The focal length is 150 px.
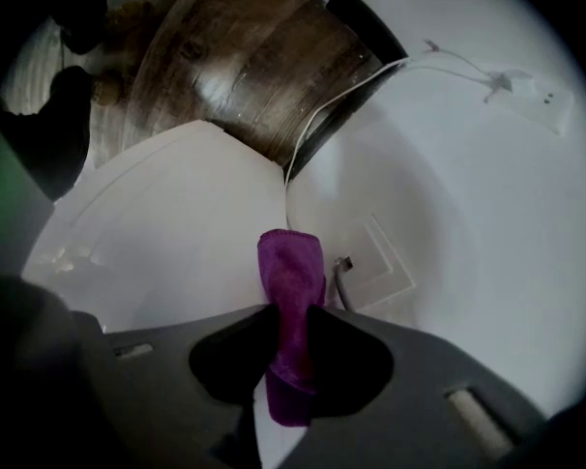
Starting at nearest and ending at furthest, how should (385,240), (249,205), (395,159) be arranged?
1. (385,240)
2. (395,159)
3. (249,205)

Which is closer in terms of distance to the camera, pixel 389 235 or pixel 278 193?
pixel 389 235

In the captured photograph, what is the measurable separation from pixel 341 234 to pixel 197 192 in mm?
181

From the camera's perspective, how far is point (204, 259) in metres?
0.127

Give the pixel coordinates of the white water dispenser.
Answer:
(169, 216)

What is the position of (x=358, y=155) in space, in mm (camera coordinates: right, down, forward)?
(95, -115, 186)

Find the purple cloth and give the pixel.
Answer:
(293,275)

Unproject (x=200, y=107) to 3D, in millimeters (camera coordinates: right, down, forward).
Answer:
(-242, -328, 268)

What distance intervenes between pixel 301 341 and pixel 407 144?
8.64 inches

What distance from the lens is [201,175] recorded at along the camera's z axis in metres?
0.184

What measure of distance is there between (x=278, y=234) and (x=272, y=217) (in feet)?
0.431

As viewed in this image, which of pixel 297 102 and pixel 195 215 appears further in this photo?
pixel 297 102

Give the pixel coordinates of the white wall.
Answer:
(468, 206)

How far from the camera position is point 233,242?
0.162 m

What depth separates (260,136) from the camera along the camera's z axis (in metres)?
0.350

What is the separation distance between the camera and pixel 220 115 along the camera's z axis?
0.294 meters

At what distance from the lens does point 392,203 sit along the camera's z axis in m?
0.120

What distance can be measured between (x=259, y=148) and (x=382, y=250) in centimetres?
40.7

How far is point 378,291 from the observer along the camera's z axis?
0.319ft

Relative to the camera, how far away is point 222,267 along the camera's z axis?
0.136 m
